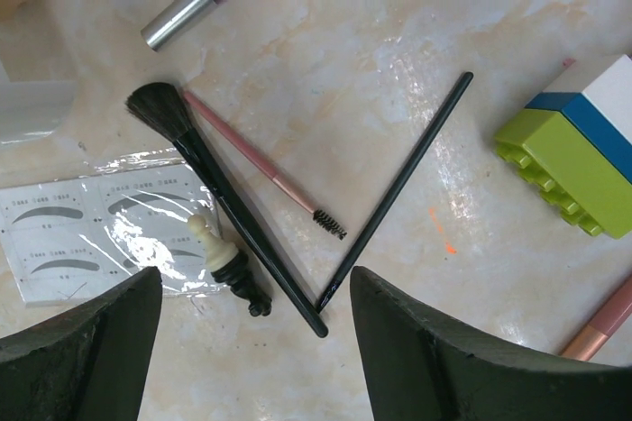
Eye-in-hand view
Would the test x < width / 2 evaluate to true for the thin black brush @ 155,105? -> yes
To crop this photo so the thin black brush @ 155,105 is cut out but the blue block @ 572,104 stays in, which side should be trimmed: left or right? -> left
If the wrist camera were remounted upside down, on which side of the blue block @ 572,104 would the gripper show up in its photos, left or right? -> right
